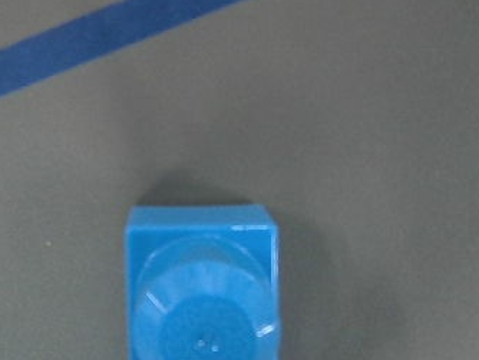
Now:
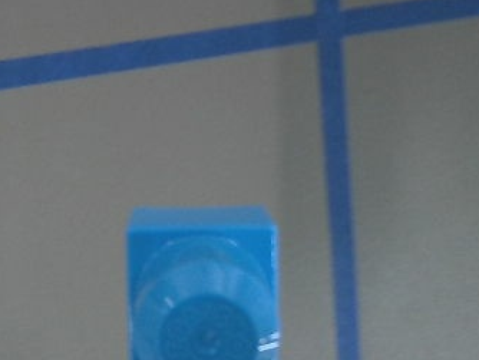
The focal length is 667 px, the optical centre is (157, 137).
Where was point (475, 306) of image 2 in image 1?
out of view
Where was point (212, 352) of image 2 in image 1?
moved
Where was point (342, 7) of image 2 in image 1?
out of view
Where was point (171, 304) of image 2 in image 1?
moved
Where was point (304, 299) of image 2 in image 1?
out of view
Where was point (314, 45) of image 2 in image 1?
out of view
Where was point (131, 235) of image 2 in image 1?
moved
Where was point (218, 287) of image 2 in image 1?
moved
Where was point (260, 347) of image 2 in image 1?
moved
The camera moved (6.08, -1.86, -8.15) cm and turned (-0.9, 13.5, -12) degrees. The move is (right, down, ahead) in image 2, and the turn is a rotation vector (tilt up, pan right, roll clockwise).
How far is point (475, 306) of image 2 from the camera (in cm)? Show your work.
In image 1: out of view, so can't triangulate
Estimated depth ≈ 29.8 cm
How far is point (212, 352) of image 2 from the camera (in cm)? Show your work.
In image 1: it moved, so can't triangulate
Estimated depth ≈ 13.4 cm
